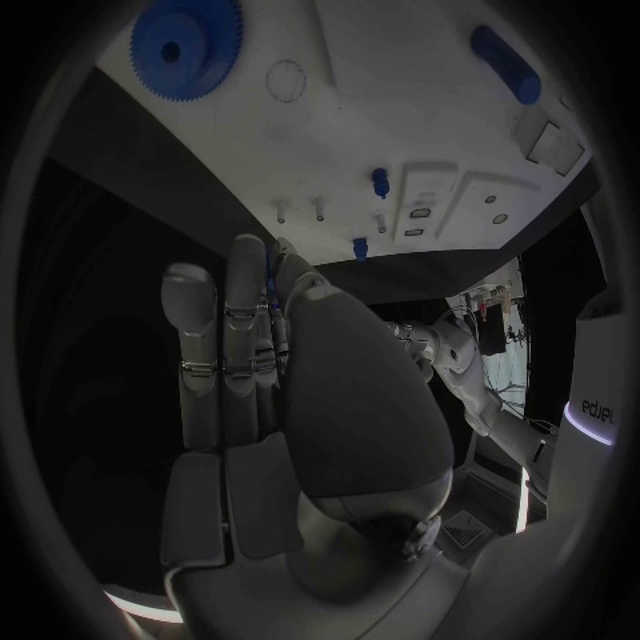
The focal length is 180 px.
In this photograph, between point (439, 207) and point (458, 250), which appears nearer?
point (439, 207)

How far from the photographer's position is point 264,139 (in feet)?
0.337

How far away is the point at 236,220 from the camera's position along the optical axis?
0.614ft

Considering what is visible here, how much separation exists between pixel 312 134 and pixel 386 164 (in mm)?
66

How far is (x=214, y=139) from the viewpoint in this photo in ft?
0.305

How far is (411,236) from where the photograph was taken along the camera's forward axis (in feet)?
0.694

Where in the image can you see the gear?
[187, 44]

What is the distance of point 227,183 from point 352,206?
0.129 m

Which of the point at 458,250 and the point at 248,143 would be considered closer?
the point at 248,143

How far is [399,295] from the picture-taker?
52.6 cm

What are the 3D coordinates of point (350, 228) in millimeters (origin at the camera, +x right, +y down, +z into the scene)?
(45, -94, 218)

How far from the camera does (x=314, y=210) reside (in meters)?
0.183

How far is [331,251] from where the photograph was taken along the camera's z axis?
0.894ft

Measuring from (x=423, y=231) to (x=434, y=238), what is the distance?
3.9 centimetres

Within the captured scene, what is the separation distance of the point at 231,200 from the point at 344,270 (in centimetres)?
24.1

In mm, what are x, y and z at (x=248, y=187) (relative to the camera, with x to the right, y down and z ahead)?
(-63, -100, 144)

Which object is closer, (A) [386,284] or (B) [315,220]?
(B) [315,220]

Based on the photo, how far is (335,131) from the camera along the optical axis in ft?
0.330
